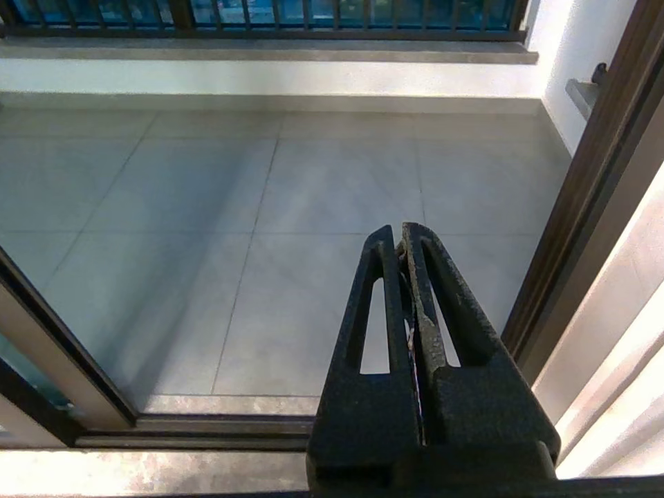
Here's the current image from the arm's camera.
The spot at [163, 226] has a depth from the camera of 1.5m.
The estimated depth of the spot at [503, 57] from the camera is 1.7m.
Depth comparison of the spot at [243, 241] and the spot at [28, 309]: the farther is the spot at [243, 241].
In the depth comparison of the spot at [55, 375] and the spot at [232, 243], the closer one is the spot at [55, 375].
The 3D distance between the spot at [163, 226] and the spot at [662, 180] comes to 1.4m.
The spot at [662, 180] is at a depth of 0.4m.
